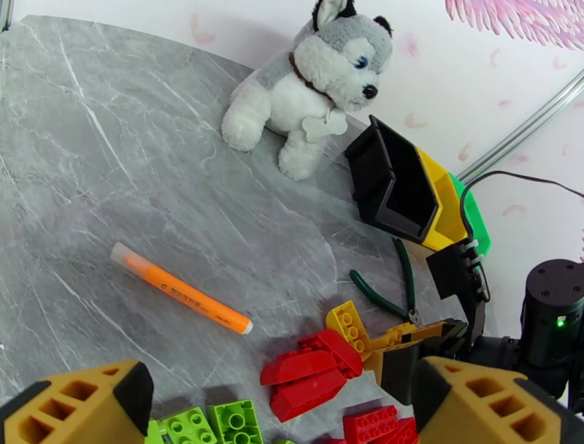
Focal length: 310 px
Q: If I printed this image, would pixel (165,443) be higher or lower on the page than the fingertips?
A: lower
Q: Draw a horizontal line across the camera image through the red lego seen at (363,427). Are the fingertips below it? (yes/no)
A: no
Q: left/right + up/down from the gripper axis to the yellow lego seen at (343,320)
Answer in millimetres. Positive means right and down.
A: [58, 132]
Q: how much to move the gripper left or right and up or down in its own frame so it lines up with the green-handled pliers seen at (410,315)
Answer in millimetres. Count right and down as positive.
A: [171, 194]
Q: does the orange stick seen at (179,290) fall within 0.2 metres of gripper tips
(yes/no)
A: yes
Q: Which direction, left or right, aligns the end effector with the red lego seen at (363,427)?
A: right
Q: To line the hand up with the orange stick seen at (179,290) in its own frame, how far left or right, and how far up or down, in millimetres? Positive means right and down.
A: [-84, 64]
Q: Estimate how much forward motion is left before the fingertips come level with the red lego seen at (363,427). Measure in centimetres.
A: 6.9
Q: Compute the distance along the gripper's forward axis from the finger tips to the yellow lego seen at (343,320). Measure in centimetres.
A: 16.1
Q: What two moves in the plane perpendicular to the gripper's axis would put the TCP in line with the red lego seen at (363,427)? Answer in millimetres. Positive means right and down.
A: [77, 201]
